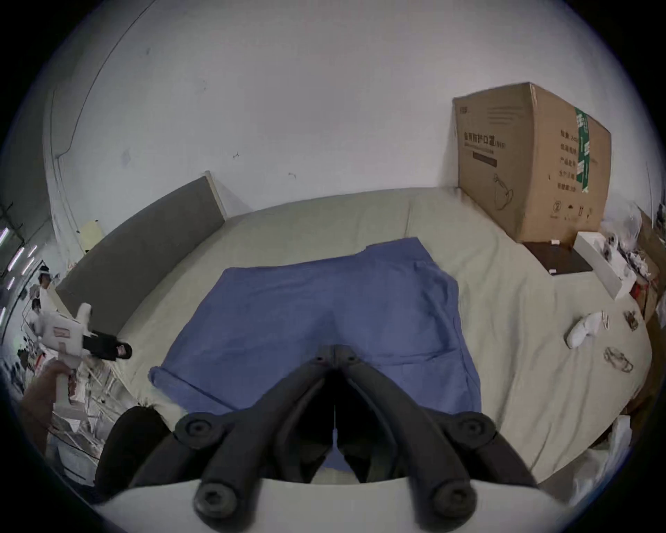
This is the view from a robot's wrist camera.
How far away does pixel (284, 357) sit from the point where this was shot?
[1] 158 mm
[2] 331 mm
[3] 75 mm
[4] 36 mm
2
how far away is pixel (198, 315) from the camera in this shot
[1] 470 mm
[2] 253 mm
1
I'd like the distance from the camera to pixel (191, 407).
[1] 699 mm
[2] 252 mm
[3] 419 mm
2
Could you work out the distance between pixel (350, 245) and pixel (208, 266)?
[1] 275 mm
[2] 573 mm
2
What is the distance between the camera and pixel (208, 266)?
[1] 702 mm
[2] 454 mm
1
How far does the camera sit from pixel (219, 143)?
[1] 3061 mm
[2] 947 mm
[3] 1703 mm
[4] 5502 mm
2
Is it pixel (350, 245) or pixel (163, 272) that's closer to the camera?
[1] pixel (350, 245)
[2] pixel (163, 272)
1
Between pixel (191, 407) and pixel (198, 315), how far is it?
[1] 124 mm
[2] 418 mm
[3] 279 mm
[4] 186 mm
3
